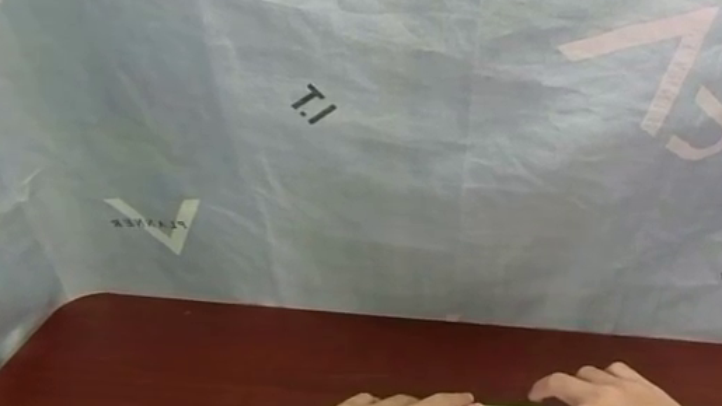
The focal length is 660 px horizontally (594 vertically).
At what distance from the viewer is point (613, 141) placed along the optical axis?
50.1cm

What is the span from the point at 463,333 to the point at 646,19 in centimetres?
44.3

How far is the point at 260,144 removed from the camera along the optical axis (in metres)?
0.597

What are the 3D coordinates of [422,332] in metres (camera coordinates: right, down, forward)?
(0.071, 0.161, 0.750)

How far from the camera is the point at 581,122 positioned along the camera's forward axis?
1.641 ft

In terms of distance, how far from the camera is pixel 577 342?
28.55 inches

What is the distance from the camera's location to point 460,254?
63.8 cm

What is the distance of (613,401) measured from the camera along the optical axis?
502mm

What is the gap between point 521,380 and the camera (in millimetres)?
651

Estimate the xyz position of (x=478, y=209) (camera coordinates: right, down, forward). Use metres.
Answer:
(0.104, 0.006, 0.584)

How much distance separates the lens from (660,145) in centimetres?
49.5

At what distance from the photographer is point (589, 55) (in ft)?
1.529

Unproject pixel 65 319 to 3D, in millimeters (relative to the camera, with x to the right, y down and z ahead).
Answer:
(-303, 136, 810)

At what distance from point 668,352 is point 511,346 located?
183 mm
